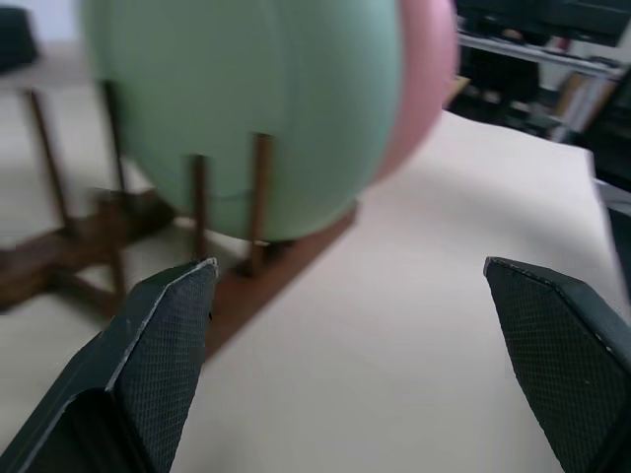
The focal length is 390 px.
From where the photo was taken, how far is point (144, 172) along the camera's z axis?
0.241 metres

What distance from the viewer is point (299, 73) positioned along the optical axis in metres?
0.159

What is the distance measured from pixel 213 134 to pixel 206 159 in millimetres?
14

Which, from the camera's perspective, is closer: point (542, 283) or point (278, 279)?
point (542, 283)

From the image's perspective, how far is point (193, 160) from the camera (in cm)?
18.9

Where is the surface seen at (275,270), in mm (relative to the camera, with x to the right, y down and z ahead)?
(-24, 19, 227)

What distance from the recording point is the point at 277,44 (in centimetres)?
15.7

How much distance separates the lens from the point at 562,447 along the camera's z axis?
71 millimetres

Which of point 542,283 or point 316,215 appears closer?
point 542,283

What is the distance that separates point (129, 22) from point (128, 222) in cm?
11.2

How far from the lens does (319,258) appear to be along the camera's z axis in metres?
0.268

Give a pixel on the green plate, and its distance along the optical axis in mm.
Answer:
(246,109), 178 mm

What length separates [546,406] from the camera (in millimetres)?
76

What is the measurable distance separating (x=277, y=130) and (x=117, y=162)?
0.389ft

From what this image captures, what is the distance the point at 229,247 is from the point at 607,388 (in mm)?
225

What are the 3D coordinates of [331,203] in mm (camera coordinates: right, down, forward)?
(8, -17, 199)

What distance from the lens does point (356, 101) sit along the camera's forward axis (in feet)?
0.527

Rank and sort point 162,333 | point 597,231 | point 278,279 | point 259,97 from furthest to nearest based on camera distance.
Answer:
point 597,231 → point 278,279 → point 259,97 → point 162,333
